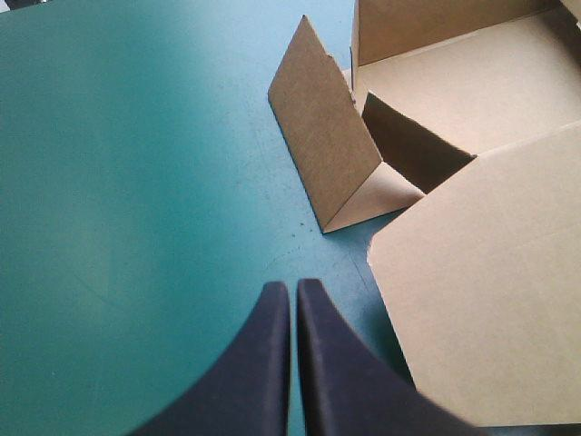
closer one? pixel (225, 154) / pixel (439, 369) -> Pixel (439, 369)
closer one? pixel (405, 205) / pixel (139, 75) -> Pixel (405, 205)
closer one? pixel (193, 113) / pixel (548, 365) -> Pixel (548, 365)
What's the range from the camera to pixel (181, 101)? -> 48.1 cm
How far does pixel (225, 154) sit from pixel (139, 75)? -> 15.5 cm
